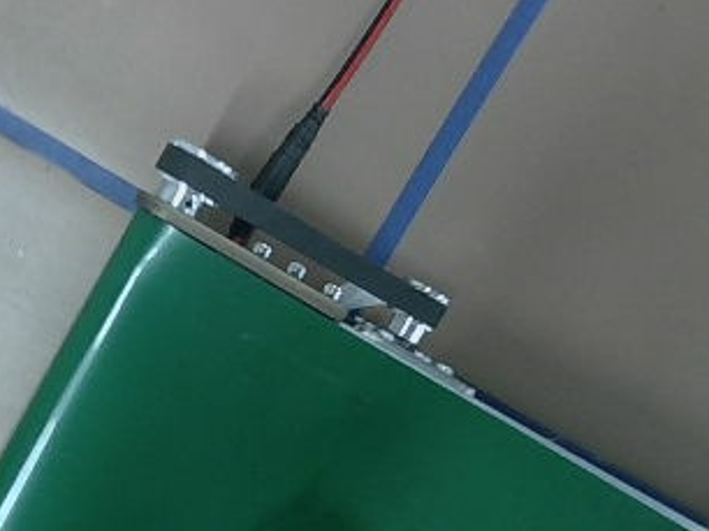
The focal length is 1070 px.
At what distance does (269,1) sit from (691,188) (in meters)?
0.191

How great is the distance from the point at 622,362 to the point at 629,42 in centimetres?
13.2

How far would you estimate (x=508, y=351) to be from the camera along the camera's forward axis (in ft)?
1.516

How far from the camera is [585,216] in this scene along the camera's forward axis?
46.3 cm

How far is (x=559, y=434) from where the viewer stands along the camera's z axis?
470 mm

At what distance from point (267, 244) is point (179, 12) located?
0.337ft

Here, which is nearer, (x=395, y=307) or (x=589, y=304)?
(x=395, y=307)

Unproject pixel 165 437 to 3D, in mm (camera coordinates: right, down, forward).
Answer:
(-65, 59, 364)

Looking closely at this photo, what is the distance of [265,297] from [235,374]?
0.028 m

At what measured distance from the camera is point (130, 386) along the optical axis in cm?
36.0

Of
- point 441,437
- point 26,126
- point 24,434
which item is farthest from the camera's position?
point 26,126

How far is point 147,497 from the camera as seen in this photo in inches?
14.33

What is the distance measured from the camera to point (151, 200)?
1.186 feet

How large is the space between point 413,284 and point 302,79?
95 mm

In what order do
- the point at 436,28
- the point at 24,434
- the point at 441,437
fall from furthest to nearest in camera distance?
the point at 436,28 > the point at 441,437 > the point at 24,434

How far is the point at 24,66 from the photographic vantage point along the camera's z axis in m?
0.415

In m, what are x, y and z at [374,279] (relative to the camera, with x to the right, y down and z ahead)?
(0.007, 0.005, 0.398)

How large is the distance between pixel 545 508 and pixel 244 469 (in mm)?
110

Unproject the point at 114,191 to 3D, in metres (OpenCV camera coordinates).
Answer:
(-0.096, -0.030, 0.425)

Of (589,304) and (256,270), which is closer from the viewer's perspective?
(256,270)

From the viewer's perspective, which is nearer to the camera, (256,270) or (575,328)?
(256,270)

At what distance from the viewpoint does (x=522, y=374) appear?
464 mm

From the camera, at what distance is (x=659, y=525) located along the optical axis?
403 mm
